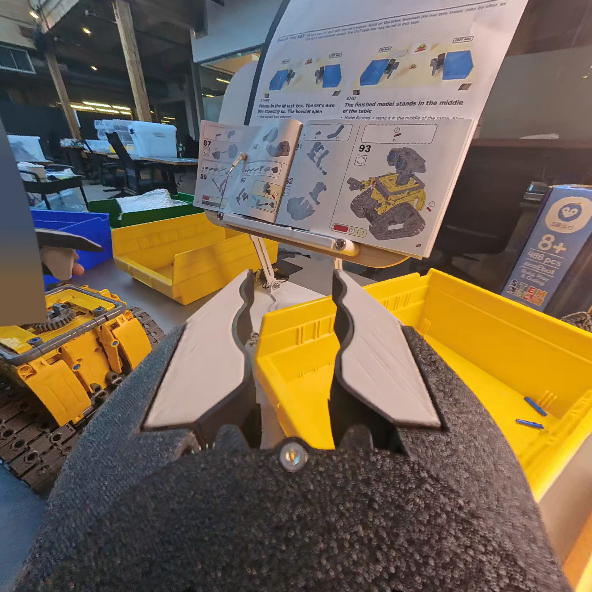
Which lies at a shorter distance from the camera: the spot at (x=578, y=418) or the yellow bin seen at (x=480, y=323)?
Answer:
the spot at (x=578, y=418)
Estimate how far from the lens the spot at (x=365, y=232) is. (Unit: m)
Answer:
~0.264 metres
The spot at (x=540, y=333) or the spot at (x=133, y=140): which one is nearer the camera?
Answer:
the spot at (x=540, y=333)
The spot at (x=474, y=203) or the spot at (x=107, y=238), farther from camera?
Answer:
the spot at (x=474, y=203)
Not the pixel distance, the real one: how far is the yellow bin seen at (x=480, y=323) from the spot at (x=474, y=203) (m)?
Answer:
~1.978 metres
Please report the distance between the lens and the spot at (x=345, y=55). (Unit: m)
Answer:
~0.285 metres
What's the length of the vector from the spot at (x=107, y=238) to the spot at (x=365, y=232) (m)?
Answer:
~0.623 metres
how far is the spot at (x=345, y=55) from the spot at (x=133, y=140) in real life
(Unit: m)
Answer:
~4.477 metres
